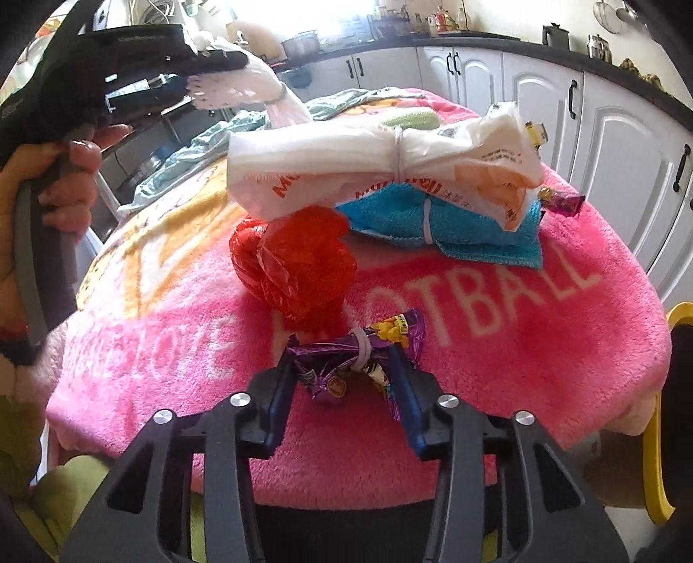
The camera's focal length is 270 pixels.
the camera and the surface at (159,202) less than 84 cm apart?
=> yes
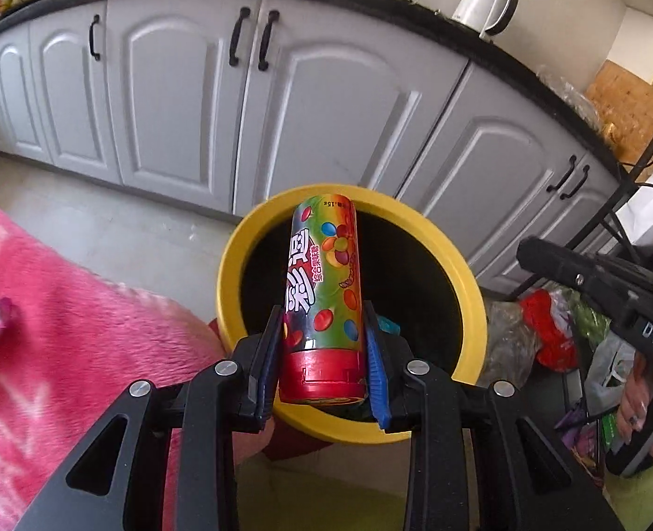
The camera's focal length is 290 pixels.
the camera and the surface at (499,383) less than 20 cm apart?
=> yes
